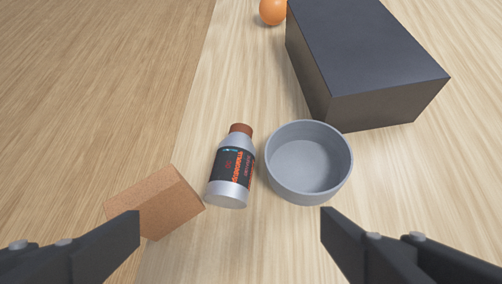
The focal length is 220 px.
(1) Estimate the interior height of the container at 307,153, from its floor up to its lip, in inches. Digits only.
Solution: 1.5
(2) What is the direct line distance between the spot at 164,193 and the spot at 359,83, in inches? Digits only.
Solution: 8.8
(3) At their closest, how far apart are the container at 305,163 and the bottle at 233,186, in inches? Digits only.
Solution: 0.5
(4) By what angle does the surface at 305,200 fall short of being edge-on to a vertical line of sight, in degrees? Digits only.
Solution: 2
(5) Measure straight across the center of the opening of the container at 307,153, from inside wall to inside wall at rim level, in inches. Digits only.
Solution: 3.5
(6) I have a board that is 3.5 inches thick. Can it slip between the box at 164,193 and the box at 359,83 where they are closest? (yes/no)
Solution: yes
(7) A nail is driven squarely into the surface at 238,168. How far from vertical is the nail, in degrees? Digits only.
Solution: 30
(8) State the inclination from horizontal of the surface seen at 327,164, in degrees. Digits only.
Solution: 0
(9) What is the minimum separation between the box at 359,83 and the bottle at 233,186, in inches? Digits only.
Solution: 3.4
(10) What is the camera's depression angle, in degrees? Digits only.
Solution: 57
